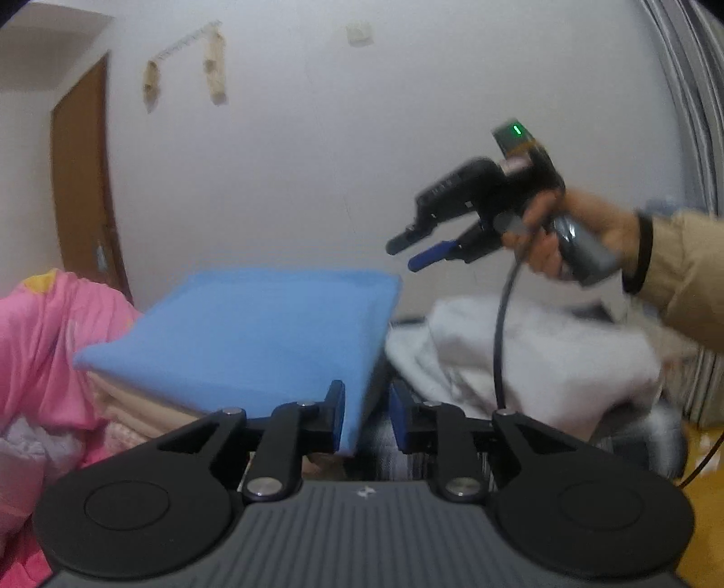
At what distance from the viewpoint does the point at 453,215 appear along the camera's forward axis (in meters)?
0.303

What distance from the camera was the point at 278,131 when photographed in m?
1.091

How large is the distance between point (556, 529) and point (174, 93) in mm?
1745

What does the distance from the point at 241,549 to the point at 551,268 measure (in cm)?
30.2

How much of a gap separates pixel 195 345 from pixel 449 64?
1.133 m

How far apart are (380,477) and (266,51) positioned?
1.411 m

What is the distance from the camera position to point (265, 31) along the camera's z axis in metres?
0.949

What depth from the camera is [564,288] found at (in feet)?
3.348

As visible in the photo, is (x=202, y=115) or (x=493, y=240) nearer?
(x=493, y=240)

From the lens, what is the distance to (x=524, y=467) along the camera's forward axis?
6.3cm

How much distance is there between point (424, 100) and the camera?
0.941 meters

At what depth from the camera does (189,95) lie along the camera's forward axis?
1.116 meters

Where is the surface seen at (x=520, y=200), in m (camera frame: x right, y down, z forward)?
(0.148, -0.101, 0.281)

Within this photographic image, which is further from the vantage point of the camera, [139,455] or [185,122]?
[185,122]

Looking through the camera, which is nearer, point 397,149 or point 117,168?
point 397,149

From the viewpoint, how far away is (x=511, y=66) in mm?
825

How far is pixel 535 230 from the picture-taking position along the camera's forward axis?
0.878 ft

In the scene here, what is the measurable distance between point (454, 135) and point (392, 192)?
28.3 centimetres

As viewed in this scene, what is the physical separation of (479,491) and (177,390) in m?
0.196

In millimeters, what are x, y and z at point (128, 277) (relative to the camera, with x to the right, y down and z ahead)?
(-1324, -176, 1560)

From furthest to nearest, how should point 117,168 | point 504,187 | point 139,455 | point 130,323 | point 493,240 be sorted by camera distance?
point 117,168, point 130,323, point 493,240, point 504,187, point 139,455

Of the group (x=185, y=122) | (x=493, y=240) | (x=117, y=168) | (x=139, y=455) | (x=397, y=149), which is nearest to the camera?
(x=139, y=455)

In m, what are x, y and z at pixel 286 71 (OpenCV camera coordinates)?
(-0.285, -0.877, 1.000)
